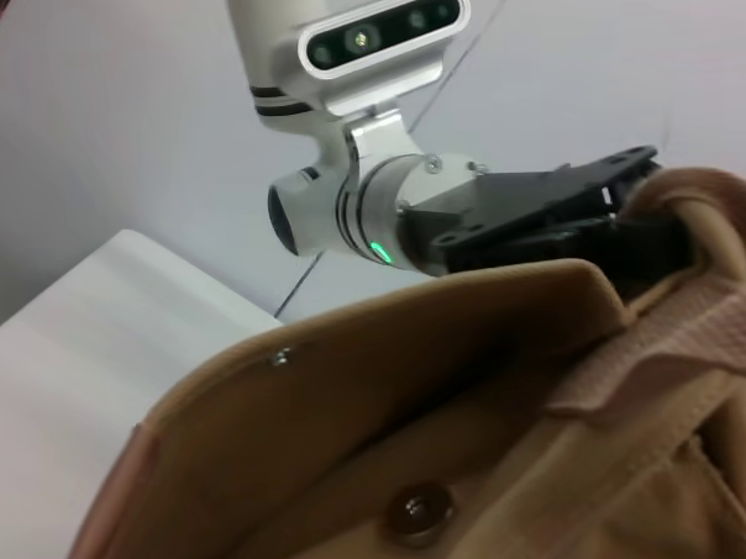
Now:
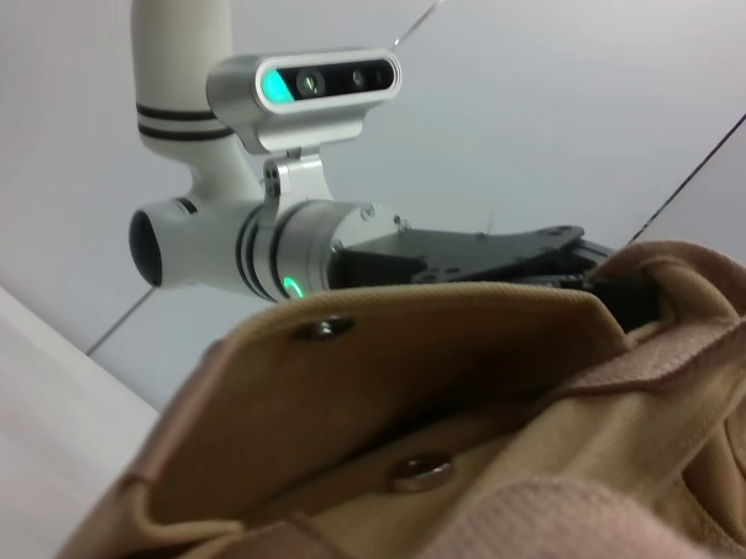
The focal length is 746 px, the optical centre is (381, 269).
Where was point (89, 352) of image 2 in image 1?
[278, 312]
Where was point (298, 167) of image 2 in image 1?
[374, 126]
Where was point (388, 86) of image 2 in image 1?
[455, 20]
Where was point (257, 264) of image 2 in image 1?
[352, 230]
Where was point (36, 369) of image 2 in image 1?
[225, 335]
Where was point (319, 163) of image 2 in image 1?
[398, 117]
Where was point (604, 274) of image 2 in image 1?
[630, 213]
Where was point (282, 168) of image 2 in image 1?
[357, 131]
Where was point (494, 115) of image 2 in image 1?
[662, 11]
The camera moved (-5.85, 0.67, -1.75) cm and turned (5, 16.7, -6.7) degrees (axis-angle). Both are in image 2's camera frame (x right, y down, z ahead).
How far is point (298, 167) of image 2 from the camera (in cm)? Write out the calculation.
Same point in image 1: (374, 126)
Lens distortion: small
Corrected for the turn = (374, 126) rotated by (-5, -16.7, 6.7) degrees = (165, 175)
Shift in x = 165 - 298 = -133 px
Pixels from centre = 165 - 381 = -216 px
Depth = (focal length * move right - pixels from centre * move ahead) / shift = (746 * (-5.85) - (-216) * (-1.75)) / (-133) = (-4364.1 - 378) / (-133) = -4742.1 / (-133) = 35.7 cm
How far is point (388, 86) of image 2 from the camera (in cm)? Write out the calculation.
Same point in image 1: (455, 20)
Lens distortion: small
Corrected for the turn = (455, 20) rotated by (-5, -16.7, 6.7) degrees = (261, 86)
Shift in x = 261 - 388 = -127 px
Pixels from centre = 261 - 381 = -120 px
Depth = (focal length * move right - pixels from centre * move ahead) / shift = (746 * (-5.85) - (-120) * (-1.75)) / (-127) = (-4364.1 - 210) / (-127) = -4574.1 / (-127) = 36.0 cm
